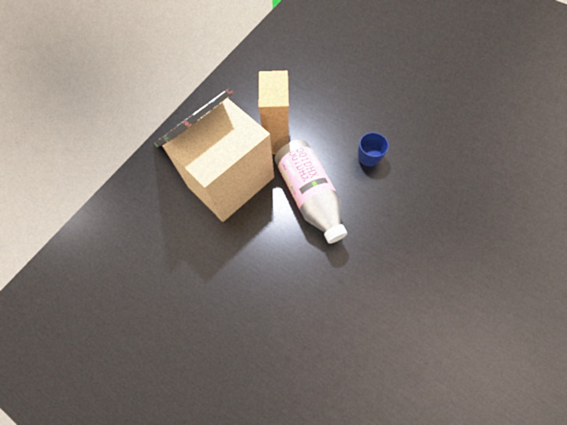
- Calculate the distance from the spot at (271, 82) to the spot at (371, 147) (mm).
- 201 millimeters
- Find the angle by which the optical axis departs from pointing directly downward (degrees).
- 23 deg
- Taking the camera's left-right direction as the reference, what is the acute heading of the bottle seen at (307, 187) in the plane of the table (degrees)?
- 66 deg
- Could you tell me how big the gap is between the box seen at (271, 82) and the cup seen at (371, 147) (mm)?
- 112 millimeters
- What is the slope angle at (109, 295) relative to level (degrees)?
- 0 deg
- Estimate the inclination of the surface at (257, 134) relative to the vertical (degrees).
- 90 deg
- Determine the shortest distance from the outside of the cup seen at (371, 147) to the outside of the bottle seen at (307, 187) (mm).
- 70 millimeters
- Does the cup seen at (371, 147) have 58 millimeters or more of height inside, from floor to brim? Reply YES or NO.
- NO
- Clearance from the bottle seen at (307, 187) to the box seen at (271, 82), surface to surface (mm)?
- 17 millimeters
